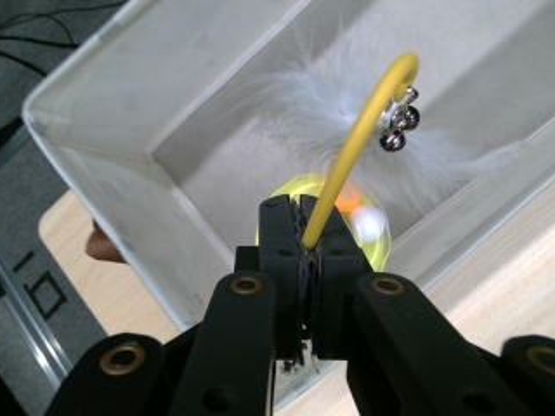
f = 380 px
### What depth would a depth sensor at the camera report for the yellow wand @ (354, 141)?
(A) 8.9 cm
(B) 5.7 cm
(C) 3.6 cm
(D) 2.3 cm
(A) 8.9 cm

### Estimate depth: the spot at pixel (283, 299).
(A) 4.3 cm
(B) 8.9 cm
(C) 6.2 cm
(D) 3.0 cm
(B) 8.9 cm

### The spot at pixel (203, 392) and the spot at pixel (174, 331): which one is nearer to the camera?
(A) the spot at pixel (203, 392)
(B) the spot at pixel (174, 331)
(A) the spot at pixel (203, 392)

